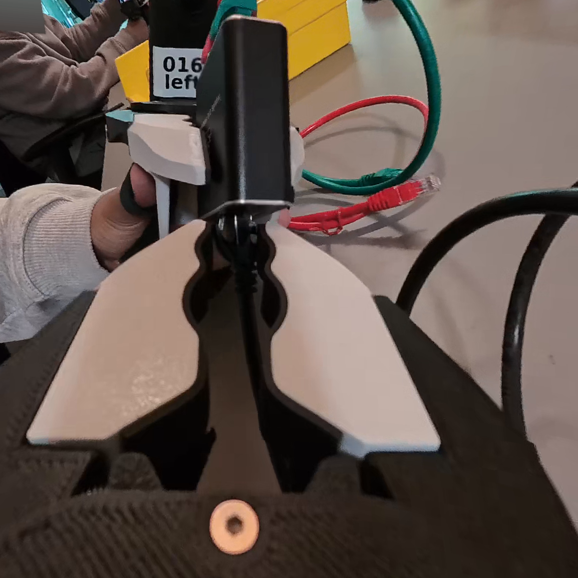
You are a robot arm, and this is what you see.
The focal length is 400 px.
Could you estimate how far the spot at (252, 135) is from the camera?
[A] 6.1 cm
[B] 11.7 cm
B
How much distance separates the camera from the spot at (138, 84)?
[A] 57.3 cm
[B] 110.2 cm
A
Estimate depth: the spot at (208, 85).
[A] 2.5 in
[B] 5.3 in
B
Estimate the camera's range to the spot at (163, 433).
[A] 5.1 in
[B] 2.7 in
B
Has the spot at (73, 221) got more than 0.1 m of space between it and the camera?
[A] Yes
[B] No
A
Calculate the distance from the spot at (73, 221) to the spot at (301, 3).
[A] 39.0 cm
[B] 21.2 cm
A
